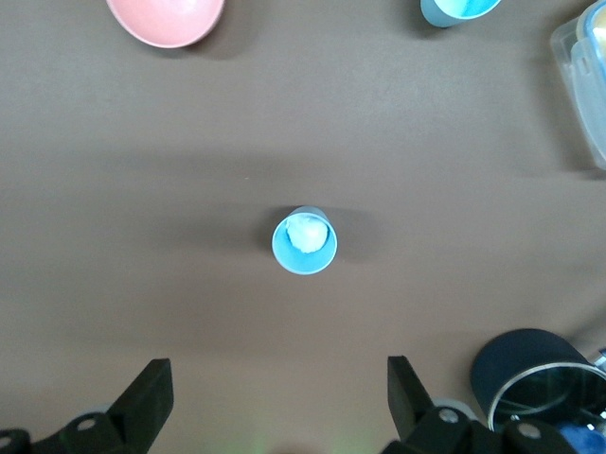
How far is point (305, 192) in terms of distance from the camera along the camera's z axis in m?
0.497

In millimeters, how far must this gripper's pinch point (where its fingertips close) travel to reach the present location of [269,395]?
491

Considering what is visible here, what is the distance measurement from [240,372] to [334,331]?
6.77 inches

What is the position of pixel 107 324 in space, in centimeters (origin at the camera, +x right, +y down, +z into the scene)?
(-31.6, 15.4, 58.1)

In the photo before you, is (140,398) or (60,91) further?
(60,91)

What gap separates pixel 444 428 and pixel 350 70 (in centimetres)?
42.8

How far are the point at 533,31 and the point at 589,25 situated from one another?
6.8 centimetres

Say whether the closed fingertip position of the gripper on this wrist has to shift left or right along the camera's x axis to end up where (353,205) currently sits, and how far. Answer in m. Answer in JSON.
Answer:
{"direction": "right", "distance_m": 0.076}

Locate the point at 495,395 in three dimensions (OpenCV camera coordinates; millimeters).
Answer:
(253, 223, 482)

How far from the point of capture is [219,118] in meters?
0.474

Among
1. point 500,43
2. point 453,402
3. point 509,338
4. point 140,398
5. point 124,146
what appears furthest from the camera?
point 453,402

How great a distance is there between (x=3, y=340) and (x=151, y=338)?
0.837ft

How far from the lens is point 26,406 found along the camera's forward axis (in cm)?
64.4

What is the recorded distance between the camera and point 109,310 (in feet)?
1.880

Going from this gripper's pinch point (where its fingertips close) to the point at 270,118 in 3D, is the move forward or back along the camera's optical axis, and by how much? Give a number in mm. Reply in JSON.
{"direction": "forward", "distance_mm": 306}

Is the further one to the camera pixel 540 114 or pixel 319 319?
pixel 319 319

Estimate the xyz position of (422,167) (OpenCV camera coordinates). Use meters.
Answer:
(0.152, -0.079, 0.475)

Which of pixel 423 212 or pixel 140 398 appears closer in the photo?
pixel 140 398

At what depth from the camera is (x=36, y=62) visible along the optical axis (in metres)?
0.467

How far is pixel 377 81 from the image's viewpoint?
1.470 ft

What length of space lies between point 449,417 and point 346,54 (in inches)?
16.92

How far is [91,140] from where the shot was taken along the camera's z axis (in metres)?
0.493

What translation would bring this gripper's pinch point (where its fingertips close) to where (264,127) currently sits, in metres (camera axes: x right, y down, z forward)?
(-0.042, -0.191, 0.310)

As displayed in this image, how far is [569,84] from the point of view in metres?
0.422

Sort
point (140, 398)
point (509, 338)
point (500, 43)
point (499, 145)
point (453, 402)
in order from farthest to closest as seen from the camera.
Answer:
point (453, 402) > point (509, 338) > point (499, 145) > point (500, 43) > point (140, 398)

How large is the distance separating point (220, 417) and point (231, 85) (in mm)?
532

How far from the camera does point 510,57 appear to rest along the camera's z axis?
0.430 meters
